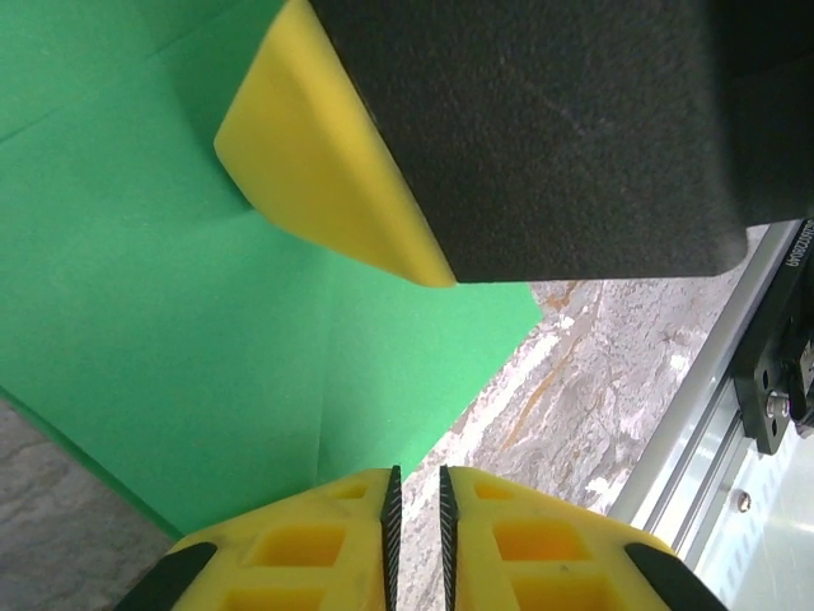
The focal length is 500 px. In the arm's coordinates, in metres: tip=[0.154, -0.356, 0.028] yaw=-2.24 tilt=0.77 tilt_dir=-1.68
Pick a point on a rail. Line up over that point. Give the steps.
Rail: at (712, 421)
Spot straight below the gripper: (371, 468)
Gap right in the image ≈ 0.188 m
Gap up in the image ≈ -0.027 m (measured parallel to the ground, though from here the point appears above the landing spot)
Image right, in the arm's axes = (cos(yaw), sin(yaw)) = (cos(-2.24), sin(-2.24)) = (-0.620, -0.784)
Image up, in the arm's axes = (-sin(yaw), cos(yaw)) = (0.784, -0.620)
Move = gap right × image right + gap up × image up = 0.188 × (-0.620, -0.784) + (-0.027) × (0.784, -0.620) = (-0.138, -0.131) m
Target = tip + move = (0.154, -0.356) + (-0.138, -0.131) = (0.016, -0.487) m
Length of the move = √((-0.138)² + (-0.131)²) = 0.190 m
Lined up before moving (within 0.02 m)? 0.190 ≥ 0.02, so no
